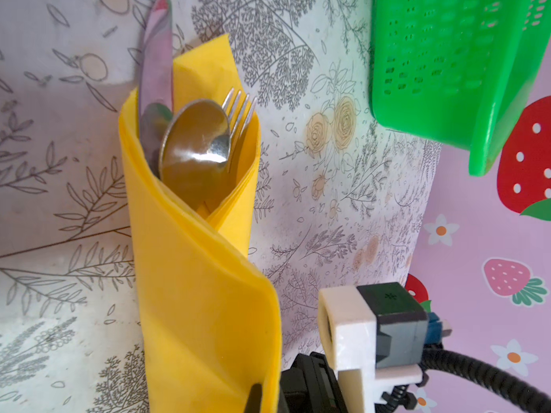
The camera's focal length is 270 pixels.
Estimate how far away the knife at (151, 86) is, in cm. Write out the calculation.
True size ≈ 1.3 cm
Edges: (139, 86), (171, 86)
Size in pixels = 171 - 139 = 32 px
Distance = focal length * true size / size in pixels = 270 * 1.3 / 32 = 11.0 cm
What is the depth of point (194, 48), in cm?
11.9
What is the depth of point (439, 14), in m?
0.174
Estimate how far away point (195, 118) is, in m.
0.111
